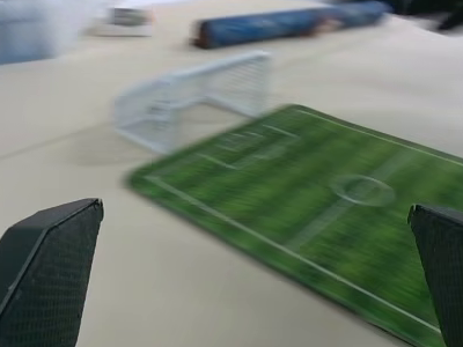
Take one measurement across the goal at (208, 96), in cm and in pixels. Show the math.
Real size ≈ 13.4 cm
Edge pixels: (119, 133), (269, 71)
Apparent size = sqrt((269 - 119)^2 + (133 - 71)^2) = 162 px
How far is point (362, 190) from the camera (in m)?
0.288
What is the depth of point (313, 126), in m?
0.376
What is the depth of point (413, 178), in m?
0.306
